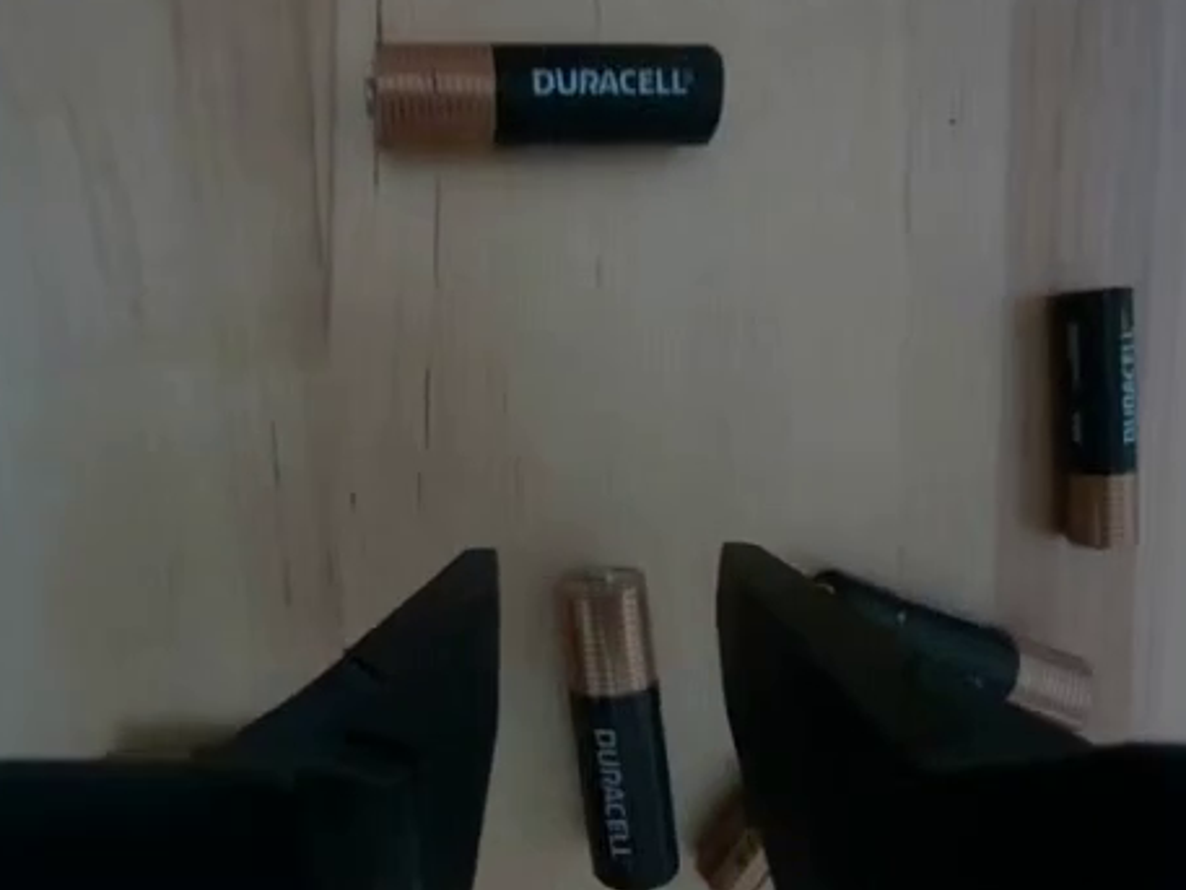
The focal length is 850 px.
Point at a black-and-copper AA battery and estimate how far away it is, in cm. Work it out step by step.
Position in the image: (624, 792)
Endpoints: (577, 735), (659, 725)
Size in the image = sqrt((659 - 577)**2 + (735 - 725)**2) = 83 px
True size ~ 1.3 cm
Distance = focal length * true size / size in the image = 850 * 1.3 / 83 = 13.3 cm
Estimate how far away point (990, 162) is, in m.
0.14
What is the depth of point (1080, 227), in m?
0.14
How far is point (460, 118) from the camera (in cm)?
11.4
